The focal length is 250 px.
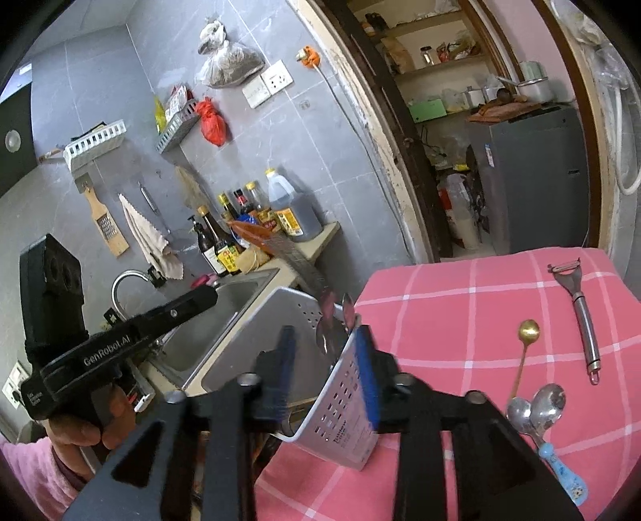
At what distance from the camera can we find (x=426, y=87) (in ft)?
4.350

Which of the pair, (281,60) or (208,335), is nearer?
(281,60)

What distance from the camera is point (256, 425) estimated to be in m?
0.065

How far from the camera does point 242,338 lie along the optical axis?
7.52 inches

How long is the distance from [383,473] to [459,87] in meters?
2.063

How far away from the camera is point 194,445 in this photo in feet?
0.192

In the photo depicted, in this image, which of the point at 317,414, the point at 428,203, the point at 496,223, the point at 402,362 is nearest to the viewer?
the point at 317,414

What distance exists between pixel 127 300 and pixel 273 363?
874mm

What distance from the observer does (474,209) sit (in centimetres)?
136.4

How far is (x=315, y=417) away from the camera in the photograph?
14.0 cm

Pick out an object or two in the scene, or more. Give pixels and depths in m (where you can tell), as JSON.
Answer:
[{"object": "gold spoon", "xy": [528, 331], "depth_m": 0.199}, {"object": "white perforated utensil holder", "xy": [349, 401], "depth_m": 0.172}, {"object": "peeler", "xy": [581, 309]}, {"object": "pink checked tablecloth", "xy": [461, 305], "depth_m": 0.288}, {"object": "steel fork", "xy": [309, 273]}]

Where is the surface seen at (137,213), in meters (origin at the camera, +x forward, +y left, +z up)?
(0.660, 0.636, 0.197)

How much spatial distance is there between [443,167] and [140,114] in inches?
74.92

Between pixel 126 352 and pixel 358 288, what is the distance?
87.7 centimetres

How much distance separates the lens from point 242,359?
186 mm

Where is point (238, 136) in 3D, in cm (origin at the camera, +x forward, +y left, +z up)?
(72.7, 28.6, 46.2)

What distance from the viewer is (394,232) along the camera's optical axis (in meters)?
0.730

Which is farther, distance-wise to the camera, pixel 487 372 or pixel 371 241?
pixel 371 241
